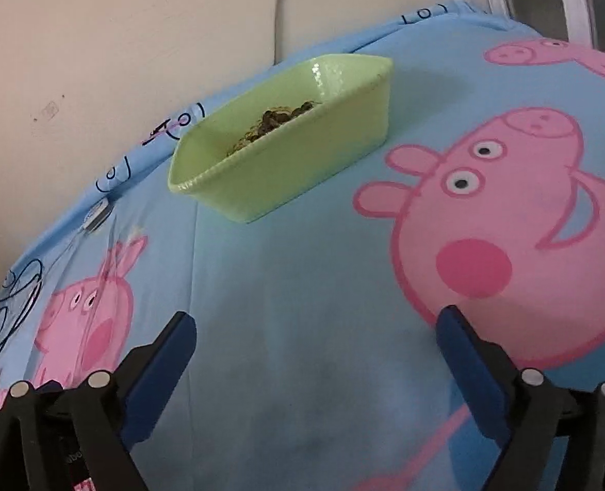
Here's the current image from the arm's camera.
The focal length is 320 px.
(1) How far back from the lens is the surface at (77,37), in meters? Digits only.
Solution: 0.331
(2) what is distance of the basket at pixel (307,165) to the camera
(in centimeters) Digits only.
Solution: 19.9
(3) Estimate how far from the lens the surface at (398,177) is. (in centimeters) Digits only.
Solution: 18.5
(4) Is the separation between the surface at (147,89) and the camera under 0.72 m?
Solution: yep
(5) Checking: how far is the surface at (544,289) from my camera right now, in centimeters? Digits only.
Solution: 10.1
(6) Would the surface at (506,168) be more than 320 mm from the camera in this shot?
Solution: nope
